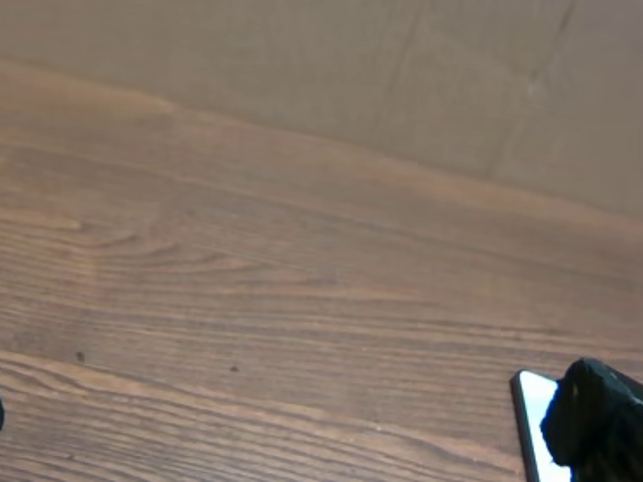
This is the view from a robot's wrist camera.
Advance the TCP 41cm along its approach direction: would it remain short of the phone located at (534, 389)?
A. No B. Yes

A.

For the next grasp on the phone located at (534, 389), shift left or shift right?
A. left B. right

B.

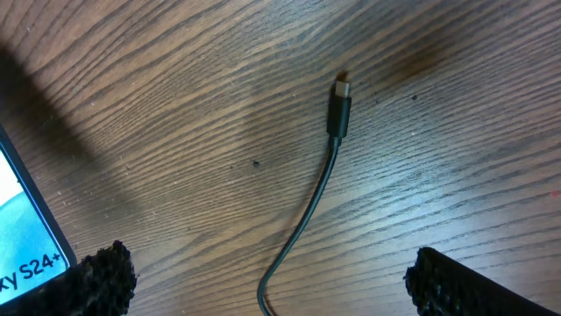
Advance the TCP 12cm along its approach direction: would it remain short of the phone located at (38, 257)?
A. Yes B. No

B.

For the next grasp on the phone located at (38, 257), shift left or shift right?
A. left B. right

A.

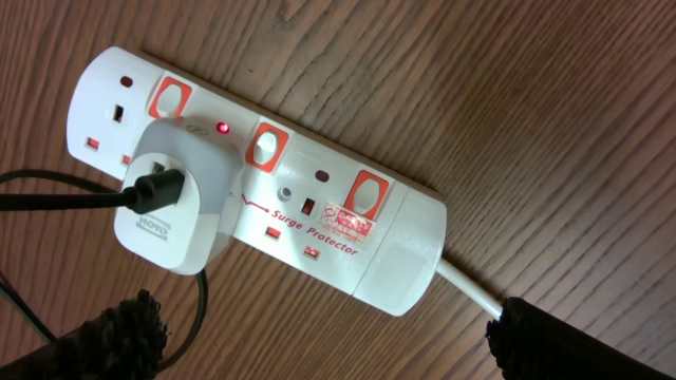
Advance the TCP 5.6cm along its approach direction: would it remain short of the small red light located at (222, 127)?
A. Yes B. No

A.

For the next grasp on the white adapter located at (167, 235), shift left or shift right?
A. left B. right

A.

